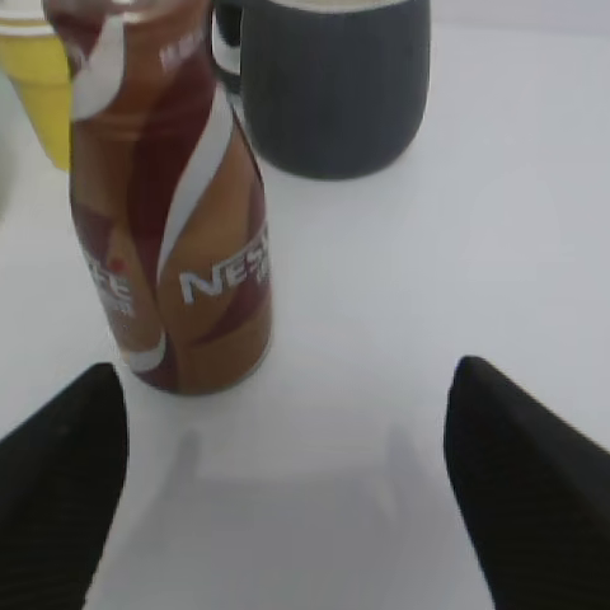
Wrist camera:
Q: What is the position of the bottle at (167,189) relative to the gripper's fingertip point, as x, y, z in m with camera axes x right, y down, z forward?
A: [-0.030, -0.048, 0.030]
